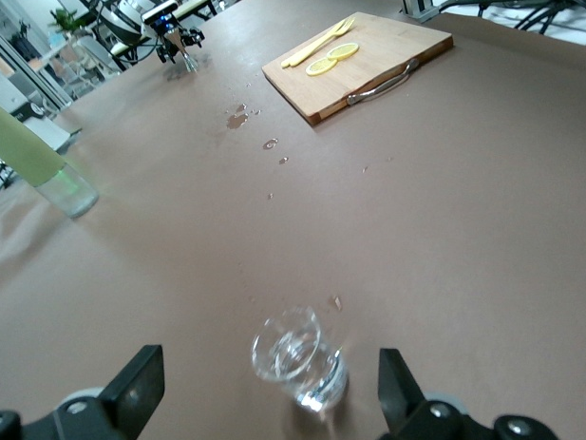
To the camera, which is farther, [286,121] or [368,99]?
[286,121]

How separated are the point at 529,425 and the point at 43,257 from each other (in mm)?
729

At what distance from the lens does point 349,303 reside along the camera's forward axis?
0.301 m

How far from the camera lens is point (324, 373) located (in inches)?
9.68

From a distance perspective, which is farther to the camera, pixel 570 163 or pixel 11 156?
pixel 11 156

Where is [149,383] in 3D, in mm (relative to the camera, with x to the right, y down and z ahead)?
(-53, 61, 136)

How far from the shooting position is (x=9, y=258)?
27.25 inches

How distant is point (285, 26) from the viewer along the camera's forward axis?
1013 mm

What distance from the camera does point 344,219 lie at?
37.3 cm

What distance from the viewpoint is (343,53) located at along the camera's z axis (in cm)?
62.8

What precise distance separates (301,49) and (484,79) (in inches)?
15.91

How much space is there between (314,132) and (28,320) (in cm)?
47.4

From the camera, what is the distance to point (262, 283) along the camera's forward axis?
0.360 meters

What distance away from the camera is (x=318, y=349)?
10.18 inches

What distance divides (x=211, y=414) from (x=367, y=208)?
0.754 ft

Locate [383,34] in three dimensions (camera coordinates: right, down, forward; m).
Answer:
(0.155, -0.318, 0.626)

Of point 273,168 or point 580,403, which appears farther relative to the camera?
point 273,168

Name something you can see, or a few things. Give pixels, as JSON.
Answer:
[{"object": "glass", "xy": [298, 356]}]
